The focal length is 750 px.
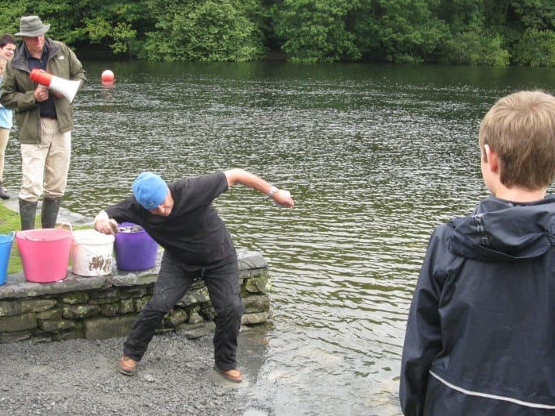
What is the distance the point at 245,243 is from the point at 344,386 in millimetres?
3716

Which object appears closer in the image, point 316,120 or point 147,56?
point 316,120

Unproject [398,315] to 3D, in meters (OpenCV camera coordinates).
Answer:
(1.22, 1.09, 7.65)

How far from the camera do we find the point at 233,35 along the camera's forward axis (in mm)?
43646

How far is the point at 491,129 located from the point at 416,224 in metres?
8.32

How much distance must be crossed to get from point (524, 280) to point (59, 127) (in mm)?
5832

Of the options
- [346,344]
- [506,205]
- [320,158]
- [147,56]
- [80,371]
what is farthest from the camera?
[147,56]

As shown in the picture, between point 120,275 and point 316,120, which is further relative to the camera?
point 316,120

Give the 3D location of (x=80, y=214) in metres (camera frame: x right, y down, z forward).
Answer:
(-2.67, 0.09, 10.11)

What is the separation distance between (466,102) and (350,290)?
63.3ft

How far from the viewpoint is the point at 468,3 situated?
156ft

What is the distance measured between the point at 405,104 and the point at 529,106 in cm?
2330

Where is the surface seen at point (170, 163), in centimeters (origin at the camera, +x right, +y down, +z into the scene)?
(-205, -86, 1424)

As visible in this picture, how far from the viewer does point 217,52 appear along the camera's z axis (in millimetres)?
43345

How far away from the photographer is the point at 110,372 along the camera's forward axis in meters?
5.80

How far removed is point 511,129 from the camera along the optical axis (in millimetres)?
2418

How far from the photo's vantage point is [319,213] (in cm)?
1119

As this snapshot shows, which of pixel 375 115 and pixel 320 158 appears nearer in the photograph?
pixel 320 158

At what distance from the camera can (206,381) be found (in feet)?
19.2

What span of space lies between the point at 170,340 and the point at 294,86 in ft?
80.9

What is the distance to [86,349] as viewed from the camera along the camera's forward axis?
6.21 metres

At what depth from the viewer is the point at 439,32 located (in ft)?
151

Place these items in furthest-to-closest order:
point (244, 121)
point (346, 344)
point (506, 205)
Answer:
point (244, 121)
point (346, 344)
point (506, 205)
